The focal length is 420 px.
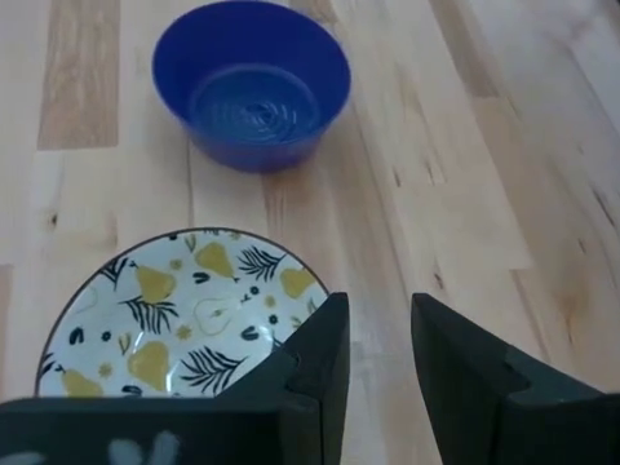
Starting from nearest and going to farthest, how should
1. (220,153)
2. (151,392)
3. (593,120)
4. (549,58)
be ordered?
(151,392) < (220,153) < (593,120) < (549,58)

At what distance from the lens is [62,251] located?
0.246 metres

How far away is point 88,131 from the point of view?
0.923 ft

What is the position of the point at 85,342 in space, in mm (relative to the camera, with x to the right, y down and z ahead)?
(-95, 47, 184)

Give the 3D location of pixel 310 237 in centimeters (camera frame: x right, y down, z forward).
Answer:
(0.1, 0.3, 26.8)

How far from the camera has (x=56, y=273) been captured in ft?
0.788

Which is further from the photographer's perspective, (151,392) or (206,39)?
(206,39)

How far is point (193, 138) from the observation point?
0.265 metres

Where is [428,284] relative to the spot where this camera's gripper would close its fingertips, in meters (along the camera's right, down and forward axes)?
(0.057, 0.014, 0.155)

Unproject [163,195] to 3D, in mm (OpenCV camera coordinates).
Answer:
(-91, -23, 268)

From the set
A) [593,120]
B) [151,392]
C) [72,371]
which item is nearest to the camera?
[72,371]

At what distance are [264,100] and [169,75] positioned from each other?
0.065m

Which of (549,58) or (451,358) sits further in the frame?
(549,58)

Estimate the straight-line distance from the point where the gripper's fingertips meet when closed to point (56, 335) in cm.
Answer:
13.6

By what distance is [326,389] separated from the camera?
6.1cm

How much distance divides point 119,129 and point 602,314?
13.61 inches

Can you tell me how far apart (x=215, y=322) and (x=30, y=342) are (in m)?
0.094

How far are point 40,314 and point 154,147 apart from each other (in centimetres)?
11.9

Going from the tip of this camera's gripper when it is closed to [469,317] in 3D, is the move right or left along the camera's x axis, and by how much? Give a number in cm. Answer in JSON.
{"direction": "right", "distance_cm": 8.2}

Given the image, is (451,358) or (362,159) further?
(362,159)

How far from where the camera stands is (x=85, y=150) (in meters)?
0.275

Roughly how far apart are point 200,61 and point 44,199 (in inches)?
5.21

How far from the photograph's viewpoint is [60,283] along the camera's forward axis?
238 millimetres

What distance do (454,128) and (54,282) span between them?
0.944ft

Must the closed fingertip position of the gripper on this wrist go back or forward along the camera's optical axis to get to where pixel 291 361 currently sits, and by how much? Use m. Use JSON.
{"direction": "back", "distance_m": 0.038}

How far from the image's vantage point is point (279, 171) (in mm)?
283

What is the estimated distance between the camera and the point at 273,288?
0.213m
